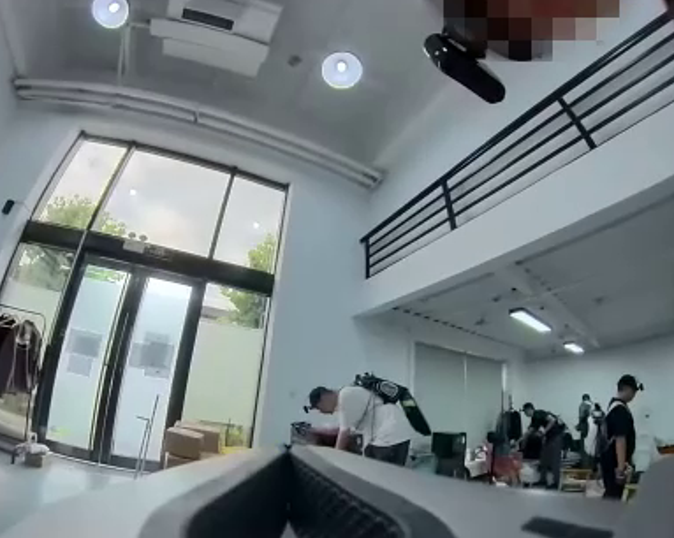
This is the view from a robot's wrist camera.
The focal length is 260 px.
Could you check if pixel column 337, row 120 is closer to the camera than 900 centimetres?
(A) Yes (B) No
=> (A) Yes
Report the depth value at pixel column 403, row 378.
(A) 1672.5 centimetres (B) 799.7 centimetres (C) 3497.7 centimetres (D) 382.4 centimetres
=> (D) 382.4 centimetres
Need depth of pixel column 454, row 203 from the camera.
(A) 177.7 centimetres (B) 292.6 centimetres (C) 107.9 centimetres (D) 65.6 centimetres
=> (B) 292.6 centimetres
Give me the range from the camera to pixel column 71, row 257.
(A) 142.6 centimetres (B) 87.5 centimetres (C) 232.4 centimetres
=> (C) 232.4 centimetres
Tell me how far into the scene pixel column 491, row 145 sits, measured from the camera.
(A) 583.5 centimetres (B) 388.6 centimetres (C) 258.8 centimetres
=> (C) 258.8 centimetres
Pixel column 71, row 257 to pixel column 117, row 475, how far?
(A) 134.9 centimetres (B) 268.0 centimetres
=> (B) 268.0 centimetres
